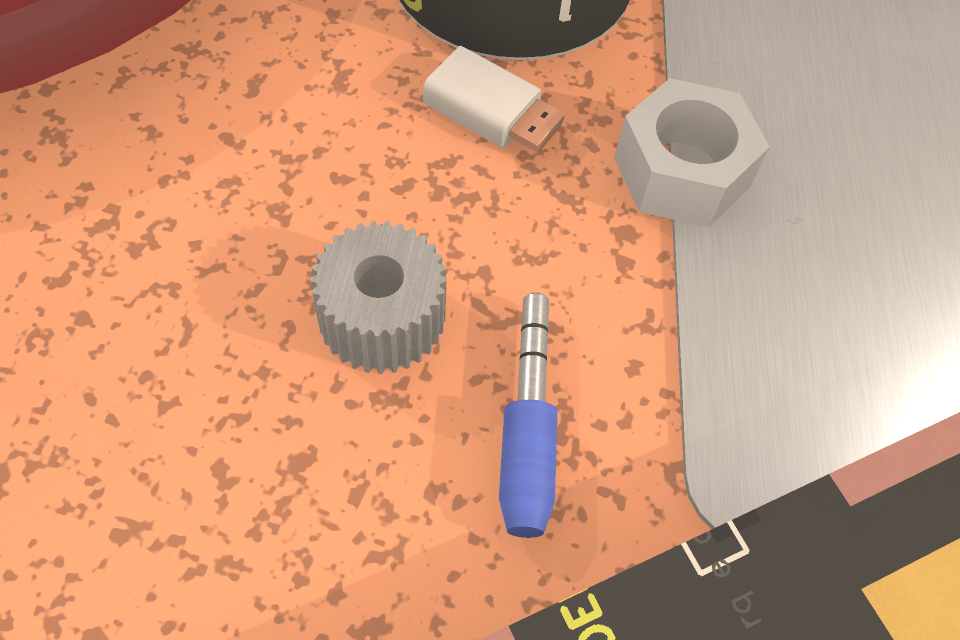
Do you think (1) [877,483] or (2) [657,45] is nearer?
(1) [877,483]

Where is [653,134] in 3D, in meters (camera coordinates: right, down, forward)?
(0.044, -0.047, 0.240)

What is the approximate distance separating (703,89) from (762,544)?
0.121m

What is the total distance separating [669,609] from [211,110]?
177 millimetres

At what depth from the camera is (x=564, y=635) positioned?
0.175m

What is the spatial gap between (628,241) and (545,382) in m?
0.051

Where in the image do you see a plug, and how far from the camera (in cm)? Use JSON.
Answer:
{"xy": [491, 101], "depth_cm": 25.4}

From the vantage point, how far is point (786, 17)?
0.941 feet

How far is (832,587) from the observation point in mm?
182

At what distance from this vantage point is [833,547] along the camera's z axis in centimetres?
18.6

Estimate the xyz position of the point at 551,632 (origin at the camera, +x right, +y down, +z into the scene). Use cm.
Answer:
(1.3, 5.8, 17.5)

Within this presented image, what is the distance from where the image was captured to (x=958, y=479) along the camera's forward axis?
0.636ft

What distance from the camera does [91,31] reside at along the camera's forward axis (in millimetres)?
250

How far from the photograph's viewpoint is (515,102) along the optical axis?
25.4 cm

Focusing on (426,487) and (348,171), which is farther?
(348,171)

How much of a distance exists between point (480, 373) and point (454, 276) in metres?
0.028

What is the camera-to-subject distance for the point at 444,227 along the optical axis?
24.6cm

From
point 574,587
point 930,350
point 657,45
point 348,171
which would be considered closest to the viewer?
point 574,587
